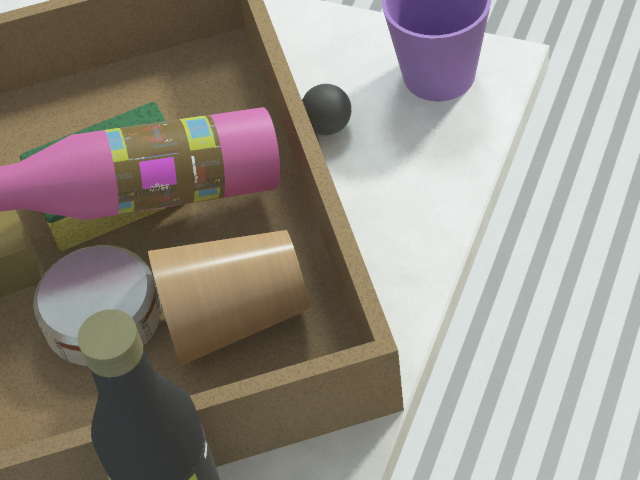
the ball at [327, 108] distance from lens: 1020 mm
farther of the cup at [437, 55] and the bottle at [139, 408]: The cup
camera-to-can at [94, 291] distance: 935 mm
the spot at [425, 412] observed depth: 1955 mm
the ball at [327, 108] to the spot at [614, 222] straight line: 1198 mm
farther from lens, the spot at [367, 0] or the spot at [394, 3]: The spot at [367, 0]
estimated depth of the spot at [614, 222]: 2125 mm
